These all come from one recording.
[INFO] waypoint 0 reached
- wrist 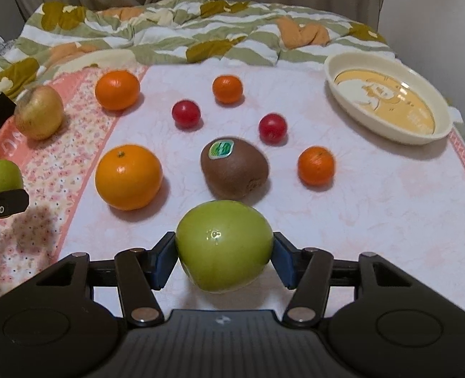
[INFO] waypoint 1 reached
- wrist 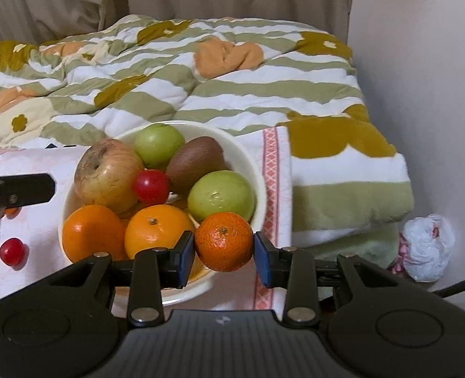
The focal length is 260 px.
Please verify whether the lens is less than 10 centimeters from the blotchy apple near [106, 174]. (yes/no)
no

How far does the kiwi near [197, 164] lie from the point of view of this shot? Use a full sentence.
Relative to the camera, the kiwi near [197, 164] sits at a depth of 23 centimeters.

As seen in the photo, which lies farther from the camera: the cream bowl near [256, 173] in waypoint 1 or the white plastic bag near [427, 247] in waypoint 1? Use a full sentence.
In terms of distance to the camera, between the cream bowl near [256, 173] in waypoint 1 and the white plastic bag near [427, 247] in waypoint 1 the larger belongs to the white plastic bag.

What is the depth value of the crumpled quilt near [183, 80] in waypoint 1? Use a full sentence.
Relative to the camera, the crumpled quilt near [183, 80] in waypoint 1 sits at a depth of 69 centimeters.

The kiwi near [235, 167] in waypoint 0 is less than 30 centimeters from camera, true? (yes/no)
yes

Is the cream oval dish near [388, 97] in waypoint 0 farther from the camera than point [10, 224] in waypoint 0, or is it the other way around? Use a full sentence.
Out of the cream oval dish near [388, 97] in waypoint 0 and point [10, 224] in waypoint 0, the one further from the camera is the cream oval dish near [388, 97] in waypoint 0.

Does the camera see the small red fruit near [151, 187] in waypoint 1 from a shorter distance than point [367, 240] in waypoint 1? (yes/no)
yes

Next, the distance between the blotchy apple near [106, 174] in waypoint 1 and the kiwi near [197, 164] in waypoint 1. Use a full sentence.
The direct distance between the blotchy apple near [106, 174] in waypoint 1 and the kiwi near [197, 164] in waypoint 1 works out to 8 centimeters.

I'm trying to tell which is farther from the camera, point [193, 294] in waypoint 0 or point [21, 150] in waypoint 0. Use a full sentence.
Checking point [193, 294] in waypoint 0 against point [21, 150] in waypoint 0, the farther from the camera turns out to be point [21, 150] in waypoint 0.

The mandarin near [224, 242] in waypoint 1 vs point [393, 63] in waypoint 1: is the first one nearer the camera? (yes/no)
yes

